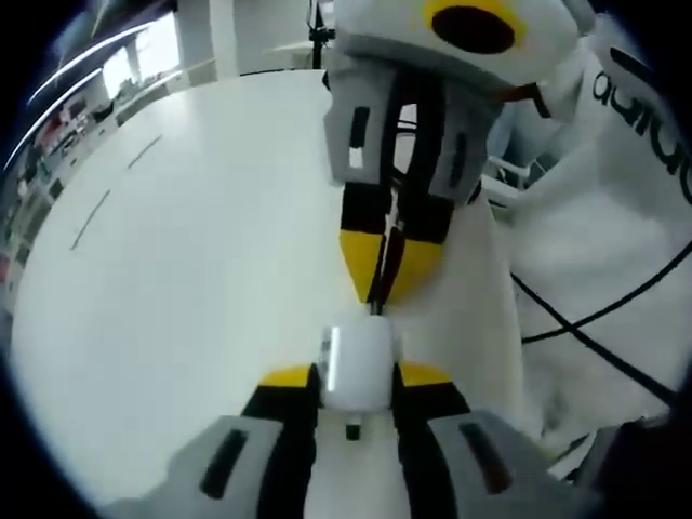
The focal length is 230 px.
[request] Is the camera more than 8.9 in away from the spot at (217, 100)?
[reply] yes
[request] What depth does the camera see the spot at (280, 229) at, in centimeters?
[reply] I'd estimate 17.3 cm.
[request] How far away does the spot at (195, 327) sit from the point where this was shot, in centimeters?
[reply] Its depth is about 12.6 cm.
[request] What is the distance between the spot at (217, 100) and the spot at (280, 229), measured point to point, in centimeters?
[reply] It's about 51.0 cm.
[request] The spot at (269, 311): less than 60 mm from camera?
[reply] no
